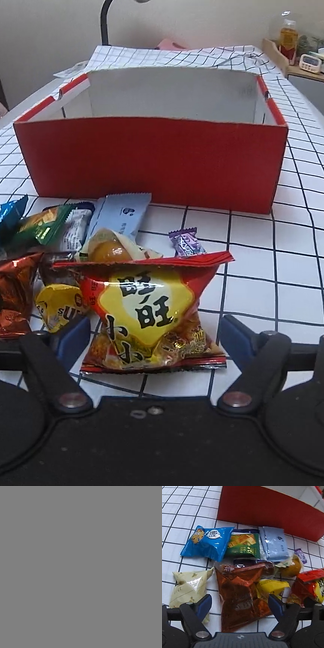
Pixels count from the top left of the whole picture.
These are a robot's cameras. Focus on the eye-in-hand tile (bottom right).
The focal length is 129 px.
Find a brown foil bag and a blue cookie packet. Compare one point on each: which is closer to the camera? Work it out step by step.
Brown foil bag: pixel (240, 590), depth ≈ 16.5 cm
Blue cookie packet: pixel (207, 543), depth ≈ 18.9 cm
Compare the depths: 16.5 < 18.9
Closer: brown foil bag
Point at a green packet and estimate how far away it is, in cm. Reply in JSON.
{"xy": [243, 546], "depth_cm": 21.5}
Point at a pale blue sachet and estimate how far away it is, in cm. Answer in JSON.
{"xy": [273, 546], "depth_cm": 25.1}
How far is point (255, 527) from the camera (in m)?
0.281
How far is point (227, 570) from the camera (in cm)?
19.7
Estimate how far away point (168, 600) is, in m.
0.178
